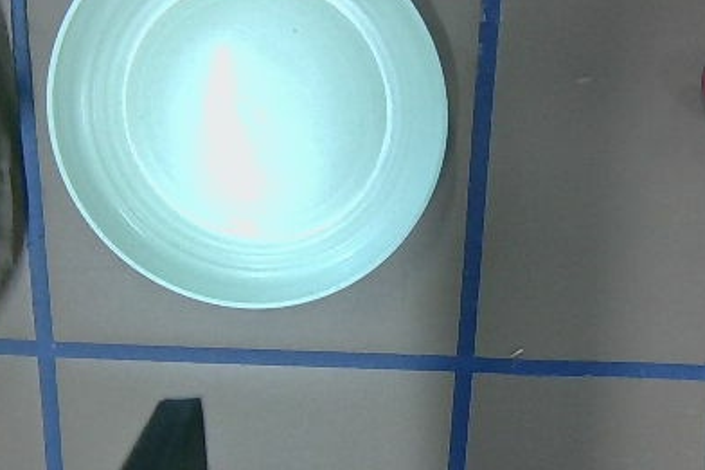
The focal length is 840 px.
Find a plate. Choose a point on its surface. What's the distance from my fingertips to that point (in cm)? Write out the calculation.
Where the fingertips would meet: at (456, 412), depth ≈ 15.9 cm
Plate: at (247, 112), depth ≈ 43.2 cm
Ahead = object depth - fingertip depth = 43.2 - 15.9 = 27.3 cm
Right of the fingertips ≈ -8.8 cm
Down from the fingertips ≈ -8.8 cm
Straight-line distance = √(ahead² + right² + down²) = √(27.3² + (-8.8)² + (-8.8)²) = 30.0 cm
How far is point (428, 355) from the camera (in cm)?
47.7
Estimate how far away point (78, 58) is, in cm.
41.4
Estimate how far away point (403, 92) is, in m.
0.424
